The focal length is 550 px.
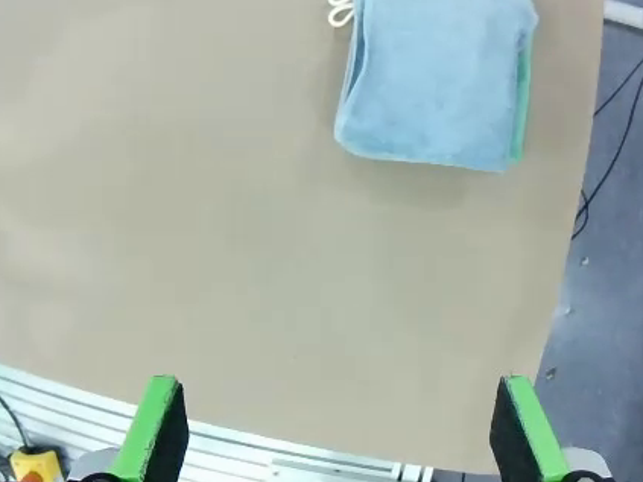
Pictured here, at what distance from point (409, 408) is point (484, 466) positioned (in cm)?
12.1

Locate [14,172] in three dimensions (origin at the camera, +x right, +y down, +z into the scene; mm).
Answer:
(-382, -86, 609)

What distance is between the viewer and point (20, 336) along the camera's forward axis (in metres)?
0.643

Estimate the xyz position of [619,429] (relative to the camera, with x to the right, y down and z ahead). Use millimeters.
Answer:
(922, 581, 1464)

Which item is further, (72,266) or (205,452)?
(205,452)

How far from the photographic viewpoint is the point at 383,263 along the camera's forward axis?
22.48 inches

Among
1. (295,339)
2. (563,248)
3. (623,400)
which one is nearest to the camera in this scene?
(563,248)

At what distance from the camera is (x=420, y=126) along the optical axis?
492 millimetres

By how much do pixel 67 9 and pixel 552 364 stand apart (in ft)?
4.800

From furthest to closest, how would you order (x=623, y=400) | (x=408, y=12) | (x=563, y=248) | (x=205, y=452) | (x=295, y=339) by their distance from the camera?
1. (x=623, y=400)
2. (x=205, y=452)
3. (x=295, y=339)
4. (x=563, y=248)
5. (x=408, y=12)

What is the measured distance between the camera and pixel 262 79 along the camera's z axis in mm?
558

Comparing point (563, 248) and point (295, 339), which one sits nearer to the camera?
point (563, 248)

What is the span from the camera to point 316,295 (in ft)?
1.920

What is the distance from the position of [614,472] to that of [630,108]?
3.676 feet

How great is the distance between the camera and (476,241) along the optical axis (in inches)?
21.86

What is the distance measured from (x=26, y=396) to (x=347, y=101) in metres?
0.731

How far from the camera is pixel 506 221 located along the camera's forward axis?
549mm

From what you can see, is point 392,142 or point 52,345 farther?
point 52,345

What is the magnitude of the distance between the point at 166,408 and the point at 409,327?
47.8cm

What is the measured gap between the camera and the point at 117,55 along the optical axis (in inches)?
22.50

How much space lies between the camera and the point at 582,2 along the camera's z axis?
505mm

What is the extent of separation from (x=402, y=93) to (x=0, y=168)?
49.5cm

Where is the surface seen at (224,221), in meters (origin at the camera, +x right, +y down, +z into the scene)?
(-0.104, -0.021, 0.585)
